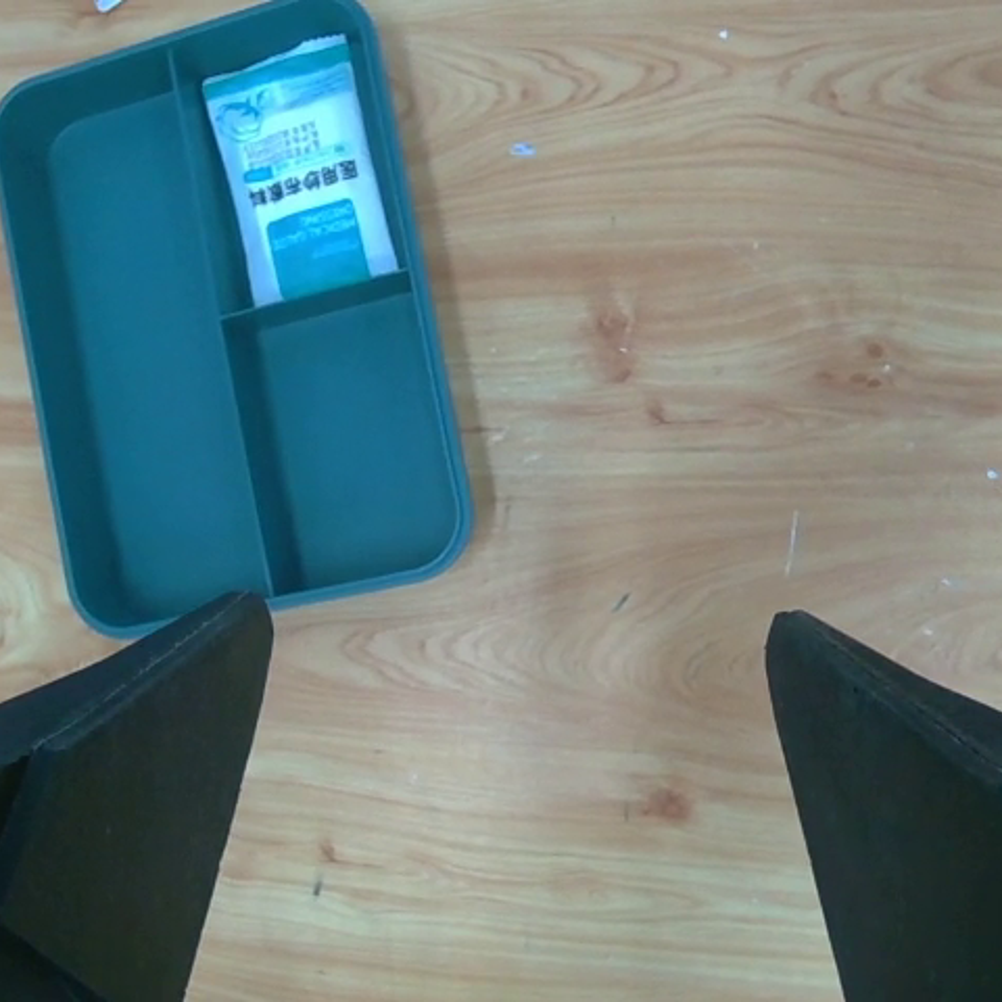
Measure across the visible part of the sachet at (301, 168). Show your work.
Real span ≈ 9.4 cm
Edges: (273, 56), (331, 289)
Span in pixels = √((331 - 273)² + (289 - 56)²) = 240 px
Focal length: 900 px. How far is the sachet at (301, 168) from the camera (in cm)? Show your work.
Distance = focal length · real span / span in pixels = 900 · 9.4 / 240 = 35.2 cm
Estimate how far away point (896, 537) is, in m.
0.313
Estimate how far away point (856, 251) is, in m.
0.316
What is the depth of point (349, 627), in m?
0.345
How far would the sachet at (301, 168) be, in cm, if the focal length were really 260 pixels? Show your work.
Distance = focal length · real span / span in pixels = 260 · 9.4 / 240 = 10.2 cm
